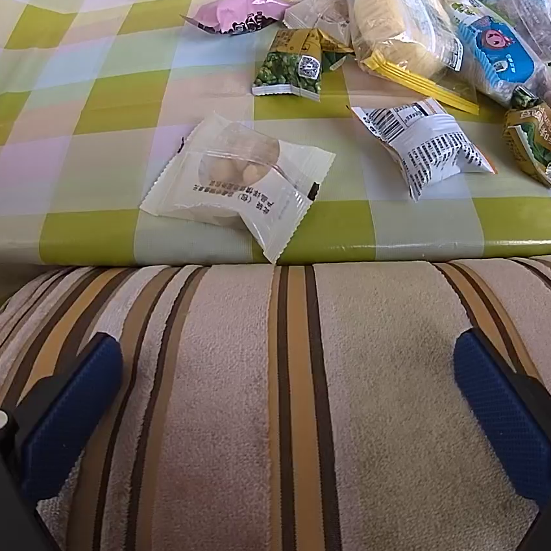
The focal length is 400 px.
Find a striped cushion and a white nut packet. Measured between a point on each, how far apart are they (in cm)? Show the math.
Striped cushion: pixel (289, 464), depth ≈ 8.5 cm
White nut packet: pixel (231, 174), depth ≈ 17.7 cm
Gap in the image plane ≈ 8.4 cm
Depth gap = 17.7 − 8.5 = 9.2 cm
Total distance = √(gap in the image plane² + depth gap²) = √(8.4² + 9.2²) = 12.5 cm
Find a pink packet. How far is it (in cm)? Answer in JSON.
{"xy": [249, 10], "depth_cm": 25.0}
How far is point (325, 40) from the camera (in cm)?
21.0
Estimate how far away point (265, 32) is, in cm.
26.4
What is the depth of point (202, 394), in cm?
10.1
